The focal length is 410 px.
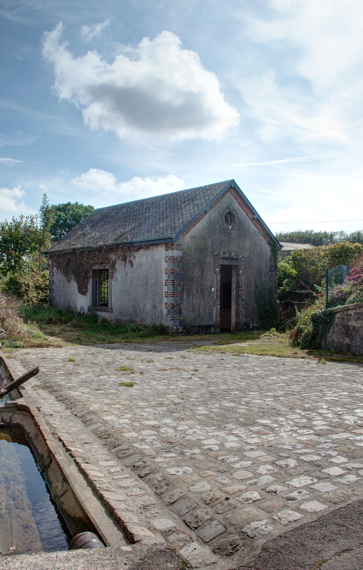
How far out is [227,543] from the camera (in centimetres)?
267

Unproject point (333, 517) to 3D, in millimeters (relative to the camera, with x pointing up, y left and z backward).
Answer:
(-1628, -1069, -2906)

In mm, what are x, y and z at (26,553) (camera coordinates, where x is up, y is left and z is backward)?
(-1974, 1145, -3047)

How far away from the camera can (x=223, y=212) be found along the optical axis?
1605 centimetres

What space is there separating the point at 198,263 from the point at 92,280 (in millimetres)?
5884

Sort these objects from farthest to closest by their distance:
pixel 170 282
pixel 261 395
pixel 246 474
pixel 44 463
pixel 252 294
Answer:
pixel 252 294, pixel 170 282, pixel 261 395, pixel 44 463, pixel 246 474

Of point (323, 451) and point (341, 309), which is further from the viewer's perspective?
point (341, 309)

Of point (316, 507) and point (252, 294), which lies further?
point (252, 294)

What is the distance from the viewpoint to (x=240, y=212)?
16828 mm

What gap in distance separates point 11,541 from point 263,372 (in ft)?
20.3

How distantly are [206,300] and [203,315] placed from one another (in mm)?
555

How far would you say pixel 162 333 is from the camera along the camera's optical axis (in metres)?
14.7

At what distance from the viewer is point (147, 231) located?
52.0 feet

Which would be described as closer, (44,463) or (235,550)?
(235,550)

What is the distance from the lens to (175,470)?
3.72m

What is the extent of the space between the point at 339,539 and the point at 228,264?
13804 mm

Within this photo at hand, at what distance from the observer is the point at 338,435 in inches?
181

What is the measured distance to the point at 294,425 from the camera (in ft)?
16.3

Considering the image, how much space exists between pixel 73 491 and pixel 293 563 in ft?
5.98

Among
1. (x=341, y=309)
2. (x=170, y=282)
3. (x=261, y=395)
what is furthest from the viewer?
(x=170, y=282)

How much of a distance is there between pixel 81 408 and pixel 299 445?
302 centimetres

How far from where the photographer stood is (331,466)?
373cm

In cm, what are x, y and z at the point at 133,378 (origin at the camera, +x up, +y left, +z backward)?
(-178, 91, -789)
